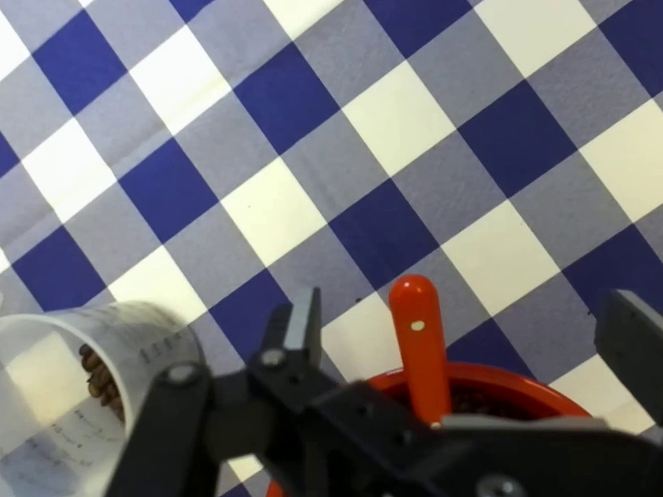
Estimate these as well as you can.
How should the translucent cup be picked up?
Grip its sides gently and tilt the open end upward so the brown pieces inside don't spill.
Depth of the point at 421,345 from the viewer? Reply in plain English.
Approximately 17.7 centimeters.
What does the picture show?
A dark gripper is over a red container with a red handle-like piece sticking up, beside a translucent cup on a blue-and-white checked cloth.
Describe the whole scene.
A blue-and-white checked cloth covers the surface, seen from above. At the lower left, a translucent cup with markings lies on its side with some brown bean-like pieces inside. Dark gripper parts cross the bottom of the view, partly hiding a round red container with a red handle-like piece rising from it.
